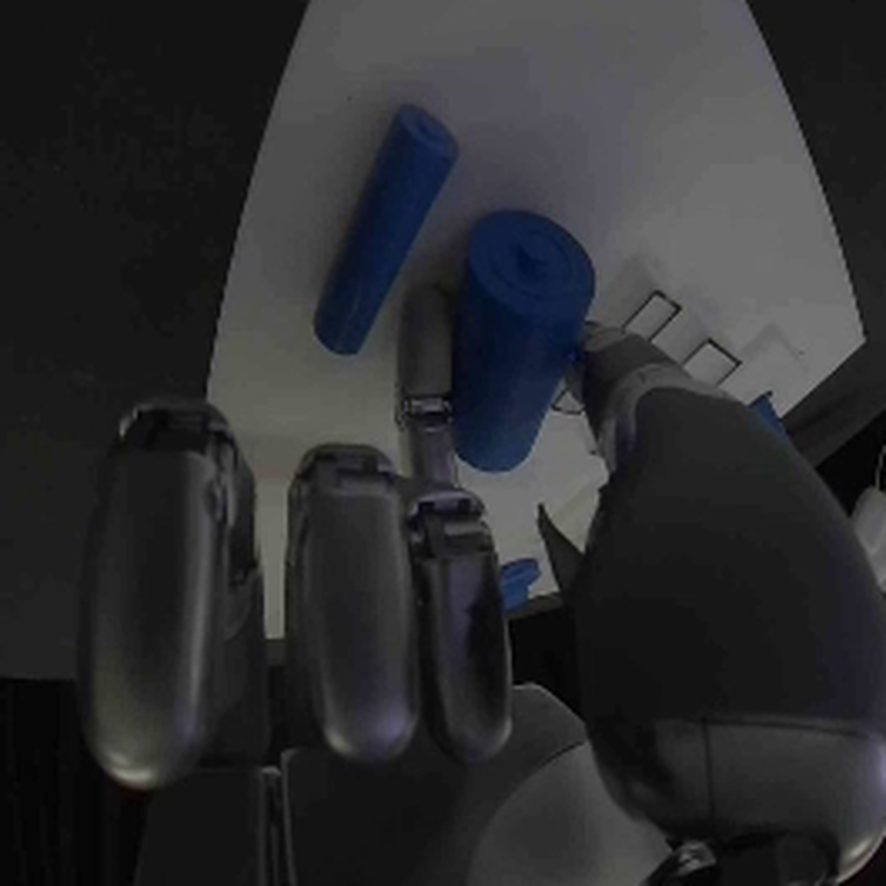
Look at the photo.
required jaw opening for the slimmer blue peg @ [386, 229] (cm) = 1.4
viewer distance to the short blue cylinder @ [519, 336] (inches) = 4.0
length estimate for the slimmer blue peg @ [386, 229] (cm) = 5.1
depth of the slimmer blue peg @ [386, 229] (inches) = 3.4
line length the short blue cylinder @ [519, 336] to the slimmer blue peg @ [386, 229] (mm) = 35
